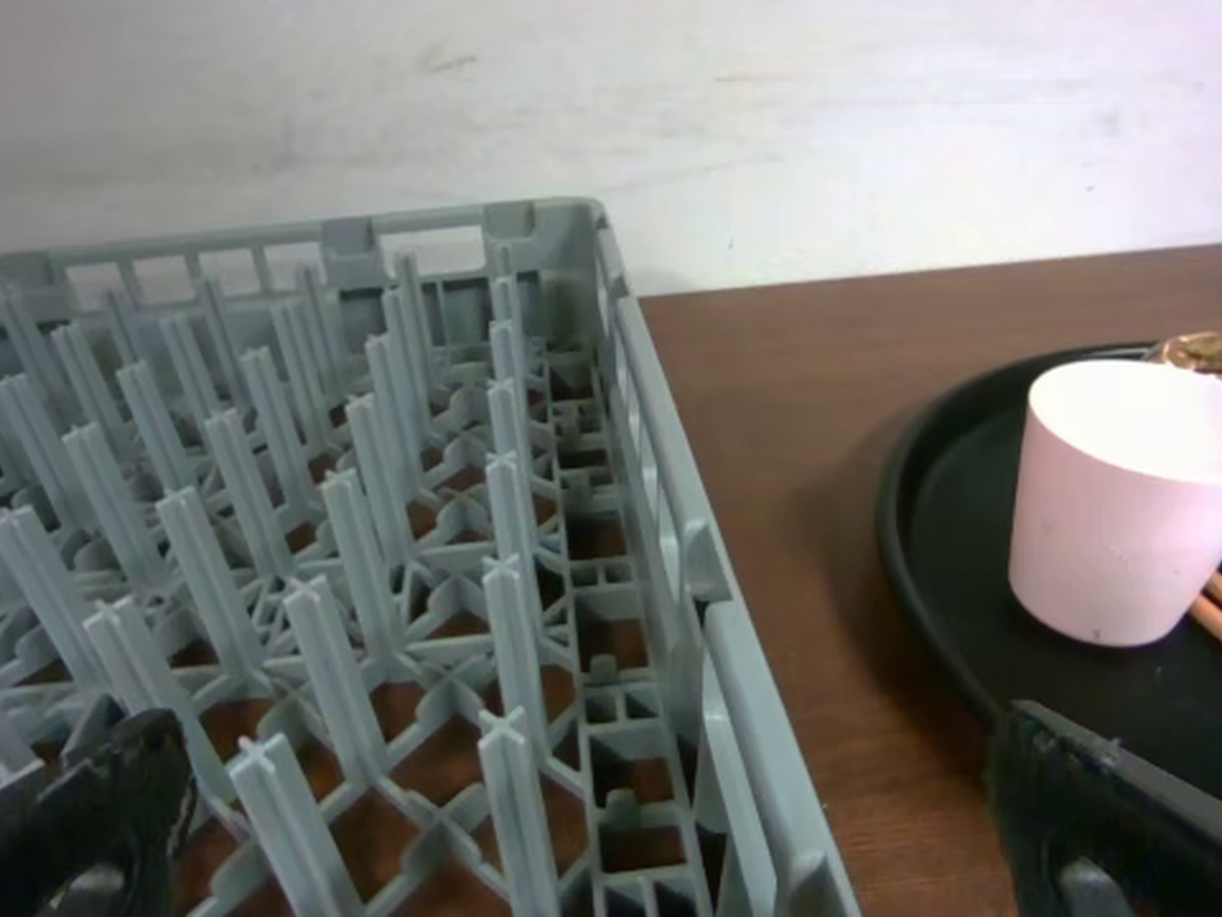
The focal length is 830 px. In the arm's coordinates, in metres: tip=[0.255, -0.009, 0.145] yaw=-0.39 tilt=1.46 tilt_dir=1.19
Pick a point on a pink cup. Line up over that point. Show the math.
Pink cup: at (1157, 447)
Going straight down, the gripper lands: below the picture
Error right in the picture ≈ 0.199 m
Error up in the picture ≈ 0.192 m
Picture right, in the arm's axes = (cos(yaw), sin(yaw)) = (cos(-0.39), sin(-0.39)) = (0.925, -0.380)
Picture up, in the arm's axes = (-sin(yaw), cos(yaw)) = (0.380, 0.925)
Move = error right * picture right + error up * picture up = 0.199 * (0.925, -0.380) + 0.192 * (0.380, 0.925) = (0.257, 0.102) m
New position = tip + move = (0.255, -0.009) + (0.257, 0.102) = (0.512, 0.093) m
Length of the move = sqrt(0.257^2 + 0.102^2) = 0.277 m
Already lined up (within 0.02 m)? 0.277 >= 0.02, so no
